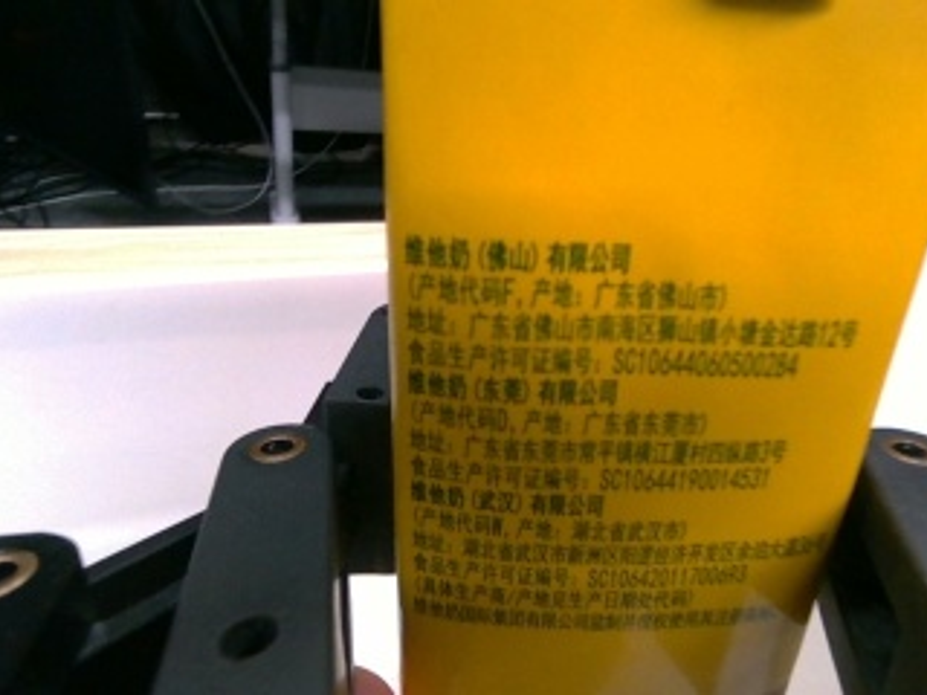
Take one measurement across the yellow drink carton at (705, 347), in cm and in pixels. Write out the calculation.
Physical span ≈ 4.8 cm
Edge pixels: (392, 347), (893, 347)
Span in the image = 893 - 392 = 501 px
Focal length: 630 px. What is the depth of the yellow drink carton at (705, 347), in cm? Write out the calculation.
Distance from the camera = focal length × physical span / span in the image = 630 × 4.8 / 501 = 6.0 cm
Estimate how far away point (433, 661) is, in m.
0.074
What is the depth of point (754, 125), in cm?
5.2
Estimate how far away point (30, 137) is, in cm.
139.2
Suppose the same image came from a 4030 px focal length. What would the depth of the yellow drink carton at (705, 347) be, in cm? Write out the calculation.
Distance from the camera = focal length × physical span / span in the image = 4030 × 4.8 / 501 = 38.6 cm
